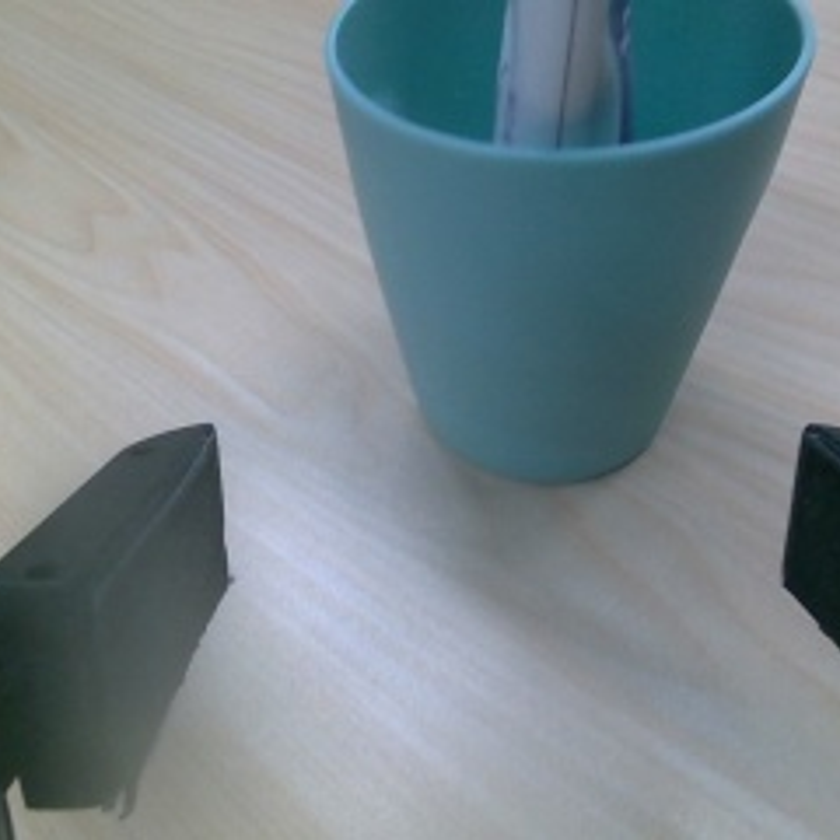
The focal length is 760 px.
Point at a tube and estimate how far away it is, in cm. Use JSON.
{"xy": [565, 71], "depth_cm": 12.1}
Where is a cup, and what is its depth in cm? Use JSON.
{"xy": [558, 264], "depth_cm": 13.0}
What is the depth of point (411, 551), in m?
0.189
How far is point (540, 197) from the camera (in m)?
0.118
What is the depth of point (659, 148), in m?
0.112
